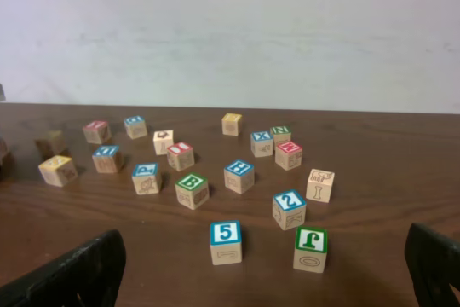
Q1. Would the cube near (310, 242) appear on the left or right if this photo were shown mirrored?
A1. Left.

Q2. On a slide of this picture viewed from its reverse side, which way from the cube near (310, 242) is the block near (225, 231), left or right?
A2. Right.

